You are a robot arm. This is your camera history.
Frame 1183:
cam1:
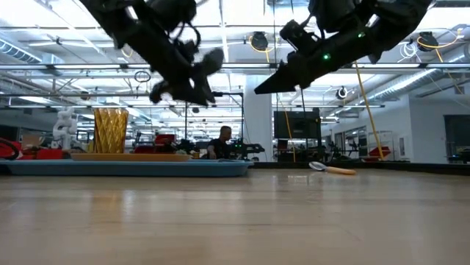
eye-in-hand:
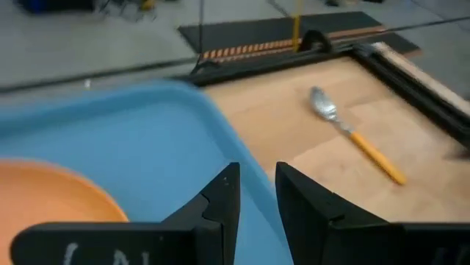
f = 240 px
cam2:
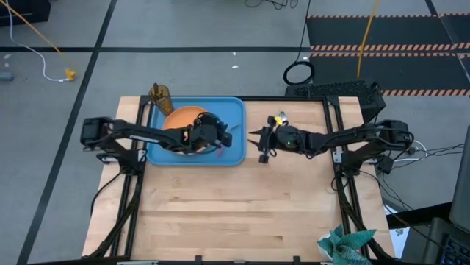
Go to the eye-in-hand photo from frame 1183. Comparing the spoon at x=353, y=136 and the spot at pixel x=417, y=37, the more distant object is the spot at pixel x=417, y=37.
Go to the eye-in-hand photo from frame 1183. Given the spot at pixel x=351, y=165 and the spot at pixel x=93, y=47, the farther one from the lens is the spot at pixel x=93, y=47.
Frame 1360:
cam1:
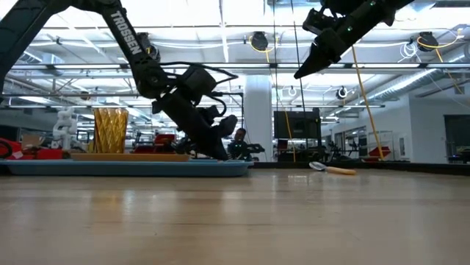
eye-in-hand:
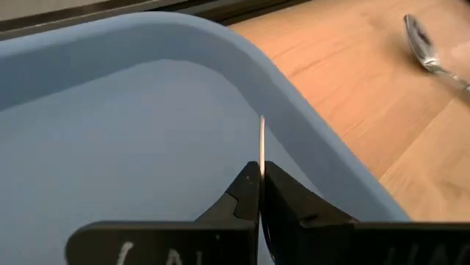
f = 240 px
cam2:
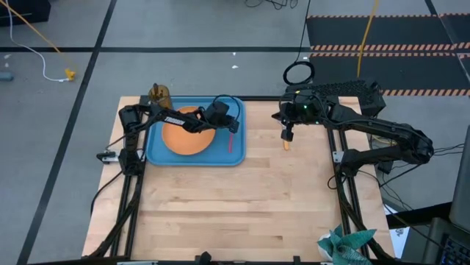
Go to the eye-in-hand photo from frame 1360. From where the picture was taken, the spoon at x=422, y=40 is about 22.4 cm away.
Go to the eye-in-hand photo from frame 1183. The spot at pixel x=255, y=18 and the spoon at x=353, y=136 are 253.4 cm apart.
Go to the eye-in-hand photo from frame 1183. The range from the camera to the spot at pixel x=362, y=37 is 285.7 cm.
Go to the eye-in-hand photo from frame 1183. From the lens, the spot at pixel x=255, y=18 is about 256.3 cm away.
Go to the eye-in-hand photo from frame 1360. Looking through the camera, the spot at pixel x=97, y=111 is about 12.6 cm away.
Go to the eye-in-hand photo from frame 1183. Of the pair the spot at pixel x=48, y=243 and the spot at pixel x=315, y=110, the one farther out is the spot at pixel x=315, y=110.
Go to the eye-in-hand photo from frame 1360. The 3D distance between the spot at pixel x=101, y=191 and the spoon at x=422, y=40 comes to 29.0 cm.
